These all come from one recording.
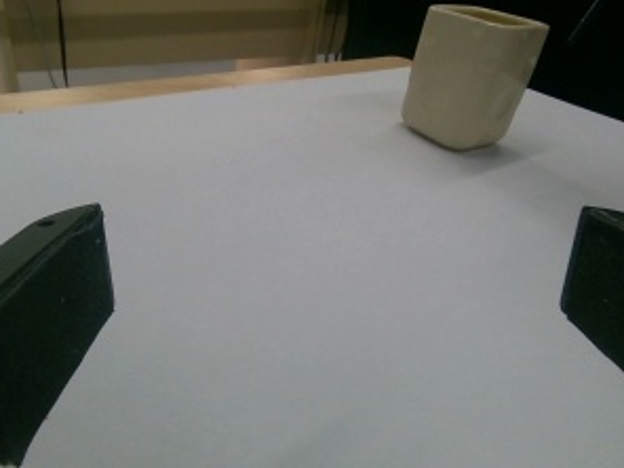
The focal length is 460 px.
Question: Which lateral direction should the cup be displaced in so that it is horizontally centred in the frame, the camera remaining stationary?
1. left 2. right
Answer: 1

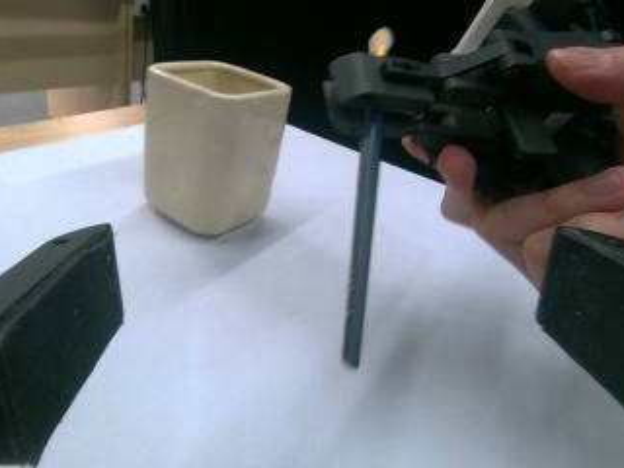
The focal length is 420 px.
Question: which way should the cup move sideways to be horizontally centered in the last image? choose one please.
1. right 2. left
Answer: 1

